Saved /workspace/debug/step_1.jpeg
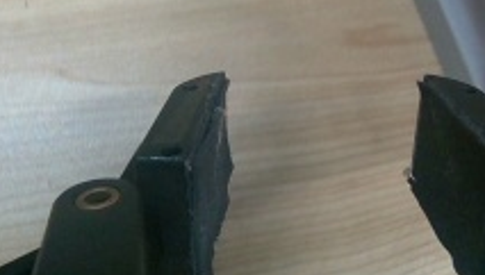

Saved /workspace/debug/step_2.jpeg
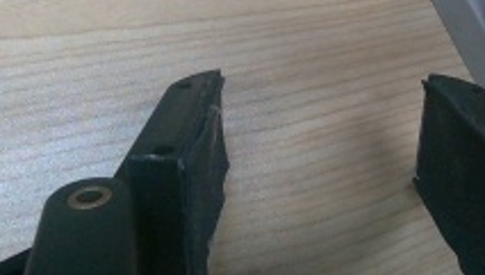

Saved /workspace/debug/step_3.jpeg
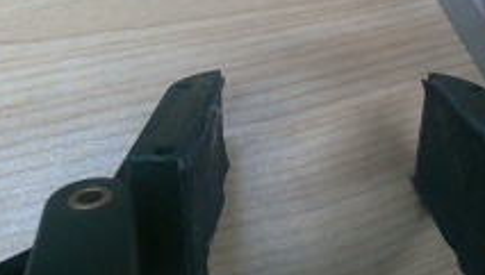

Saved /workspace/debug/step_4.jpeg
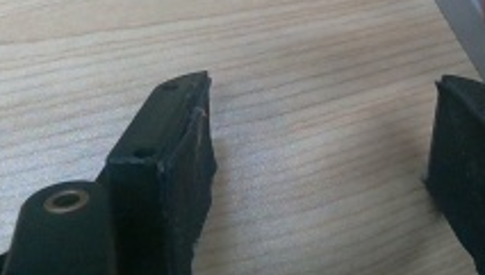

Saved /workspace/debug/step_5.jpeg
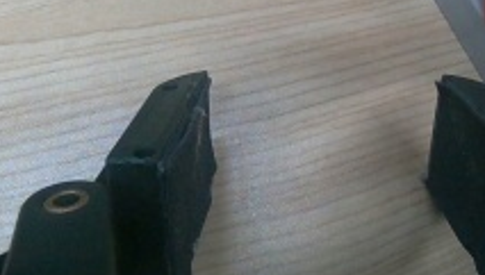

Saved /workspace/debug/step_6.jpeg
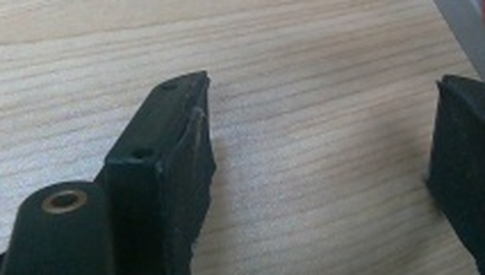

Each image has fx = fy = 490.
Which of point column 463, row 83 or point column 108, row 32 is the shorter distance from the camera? Point column 463, row 83.
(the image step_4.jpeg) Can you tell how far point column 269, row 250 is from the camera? About 4.0 in.
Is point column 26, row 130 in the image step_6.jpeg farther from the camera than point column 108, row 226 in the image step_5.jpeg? Yes.
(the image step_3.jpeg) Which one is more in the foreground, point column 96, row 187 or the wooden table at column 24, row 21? Point column 96, row 187.
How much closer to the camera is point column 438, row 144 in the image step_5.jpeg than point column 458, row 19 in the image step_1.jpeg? 2.7 in.
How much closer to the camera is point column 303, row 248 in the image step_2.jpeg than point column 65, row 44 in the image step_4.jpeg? 0.9 in.
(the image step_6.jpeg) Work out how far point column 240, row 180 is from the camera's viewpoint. About 4.2 in.
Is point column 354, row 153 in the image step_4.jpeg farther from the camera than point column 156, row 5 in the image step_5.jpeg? No.
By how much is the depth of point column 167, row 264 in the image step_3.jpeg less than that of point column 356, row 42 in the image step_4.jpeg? 1.8 in.
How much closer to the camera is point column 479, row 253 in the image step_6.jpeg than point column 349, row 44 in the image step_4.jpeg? 1.7 in.
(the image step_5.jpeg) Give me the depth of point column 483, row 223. About 2.9 in.
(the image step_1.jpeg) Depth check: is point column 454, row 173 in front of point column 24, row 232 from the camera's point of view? Yes.
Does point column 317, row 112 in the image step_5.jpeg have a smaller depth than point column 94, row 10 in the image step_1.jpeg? Yes.
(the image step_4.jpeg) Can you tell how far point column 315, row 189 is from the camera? About 4.2 in.
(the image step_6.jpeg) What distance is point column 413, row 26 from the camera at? About 4.8 in.
